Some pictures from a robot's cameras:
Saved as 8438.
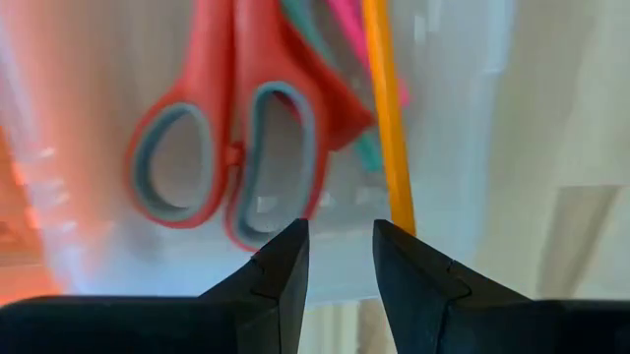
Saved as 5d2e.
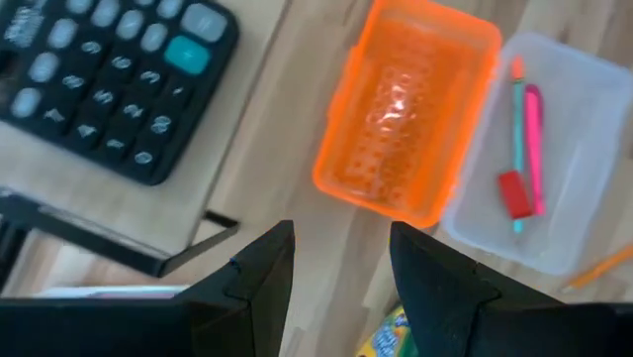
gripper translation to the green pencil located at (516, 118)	Right: 204 millimetres / up: 2 millimetres / forward: 251 millimetres.
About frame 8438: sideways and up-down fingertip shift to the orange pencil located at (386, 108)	Right: 13 millimetres / up: 41 millimetres.
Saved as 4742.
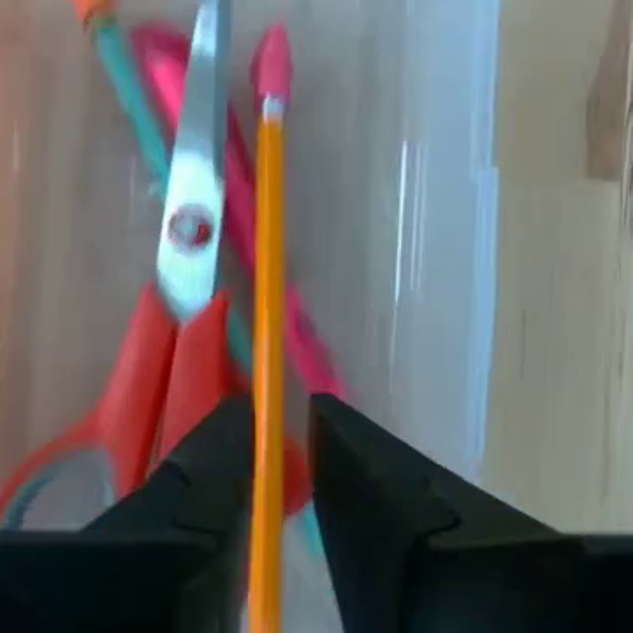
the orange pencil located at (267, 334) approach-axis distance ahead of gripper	19 millimetres.
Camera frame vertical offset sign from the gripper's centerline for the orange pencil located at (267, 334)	Up.
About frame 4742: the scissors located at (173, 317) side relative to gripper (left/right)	Left.
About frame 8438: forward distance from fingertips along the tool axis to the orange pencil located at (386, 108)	12 millimetres.
